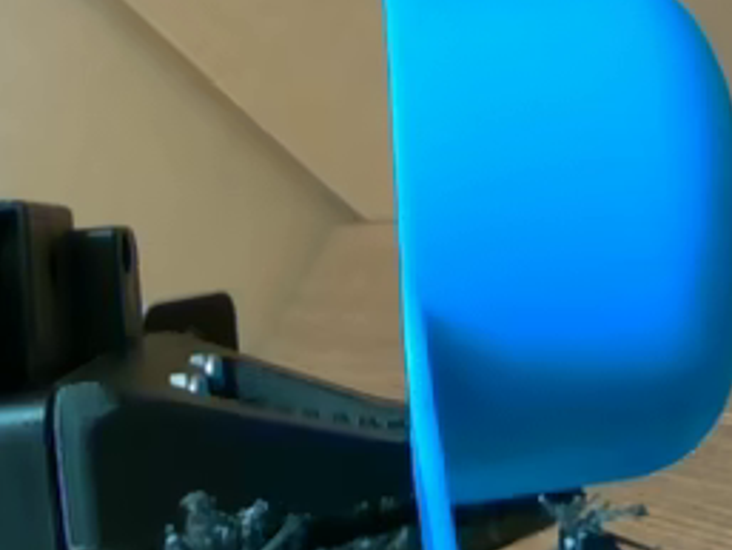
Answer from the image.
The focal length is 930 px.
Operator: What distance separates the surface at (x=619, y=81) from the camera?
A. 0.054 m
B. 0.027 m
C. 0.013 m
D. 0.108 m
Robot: D. 0.108 m
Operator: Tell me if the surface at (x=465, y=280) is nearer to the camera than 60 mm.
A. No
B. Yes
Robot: A. No
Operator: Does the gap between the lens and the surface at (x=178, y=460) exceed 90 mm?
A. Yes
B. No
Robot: A. Yes
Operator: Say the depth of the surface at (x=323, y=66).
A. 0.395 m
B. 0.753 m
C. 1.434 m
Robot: B. 0.753 m
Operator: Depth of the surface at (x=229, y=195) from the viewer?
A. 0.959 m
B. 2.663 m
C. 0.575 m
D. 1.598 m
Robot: A. 0.959 m
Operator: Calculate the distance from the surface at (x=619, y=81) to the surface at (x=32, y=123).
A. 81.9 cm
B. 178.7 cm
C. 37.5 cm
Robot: A. 81.9 cm
